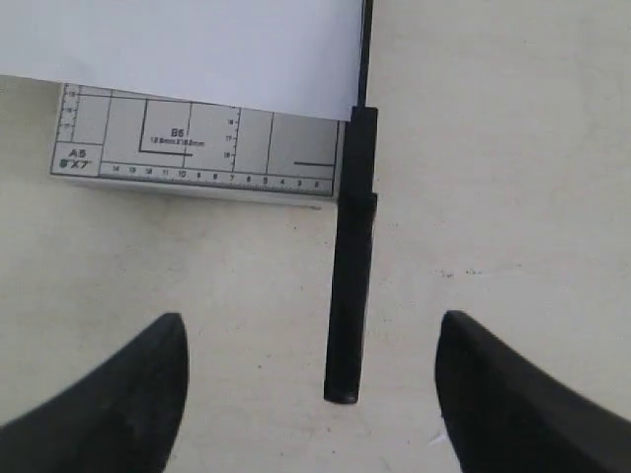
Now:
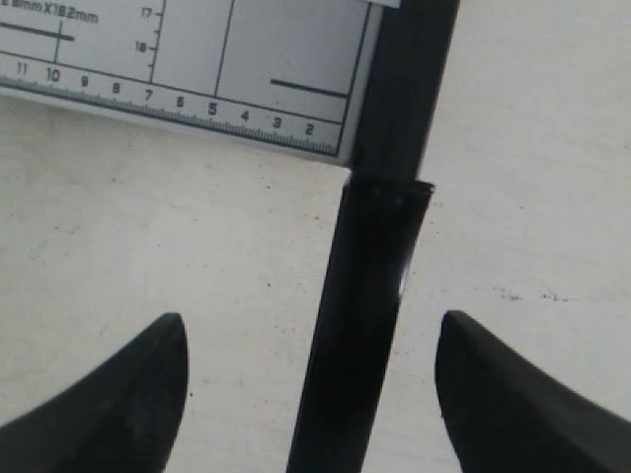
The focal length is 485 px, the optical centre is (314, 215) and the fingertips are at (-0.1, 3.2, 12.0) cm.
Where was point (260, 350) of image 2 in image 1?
[300, 330]
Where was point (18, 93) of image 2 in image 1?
[164, 185]
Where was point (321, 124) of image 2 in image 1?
[322, 181]
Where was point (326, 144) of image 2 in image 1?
[326, 190]
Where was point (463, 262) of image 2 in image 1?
[414, 257]
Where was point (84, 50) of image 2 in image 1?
[198, 160]
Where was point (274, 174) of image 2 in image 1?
[297, 220]
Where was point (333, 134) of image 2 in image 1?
[329, 185]
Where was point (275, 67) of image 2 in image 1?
[295, 156]
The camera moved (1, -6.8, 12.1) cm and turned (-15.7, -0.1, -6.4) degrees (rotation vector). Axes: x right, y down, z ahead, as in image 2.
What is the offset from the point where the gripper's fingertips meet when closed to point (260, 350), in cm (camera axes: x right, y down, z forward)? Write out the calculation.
Same point in image 1: (300, 330)
Lens distortion: small
Corrected for the turn = (300, 330) rotated by (15.7, 0.1, 6.4) degrees = (296, 193)
Parallax in y = 193 - 350 = -157 px
Pixels from centre = 193 - 215 = -22 px
Depth = (focal length · move down - pixels from centre · move ahead) / parallax = (485 · (-6.8) - (-22) · 12.1) / (-157) = (-3298 - (-266.2)) / (-157) = -3031.8 / (-157) = 19.3 cm
Right of the camera = (x - centre x) · depth / focal length = (260 - 314) · 19.3 / 485 = -2.1 cm
Down from the camera = (y - centre y) · depth / focal length = (350 - 215) · 19.3 / 485 = 5.4 cm
Offset = (right, down, depth) - fingertips = (-2.1, 5.4, 19.3) - (-0.1, 3.2, 12.0) = (-2.0, 2.2, 7.3) cm
Between the fingers? no
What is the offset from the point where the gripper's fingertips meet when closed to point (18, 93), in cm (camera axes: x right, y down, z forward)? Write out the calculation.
Same point in image 1: (164, 185)
Lens distortion: small
Corrected for the turn = (164, 185) rotated by (15.7, 0.1, 6.4) degrees = (168, 28)
Parallax in x = 168 - 18 = 150 px
Pixels from centre = 168 - 314 = -146 px
Depth = (focal length · move right - pixels from centre · move ahead) / parallax = (485 · 1 - (-146) · 12.1) / 150 = (485 - (-1766.6)) / 150 = 2251.6 / 150 = 15.0 cm
Right of the camera ≈ -9.0 cm
Down from the camera ≈ -3.7 cm
Offset = (right, down, depth) - fingertips = (-9.0, -3.7, 15.0) - (-0.1, 3.2, 12.0) = (-8.9, -6.9, 3.0) cm
Between the fingers? no
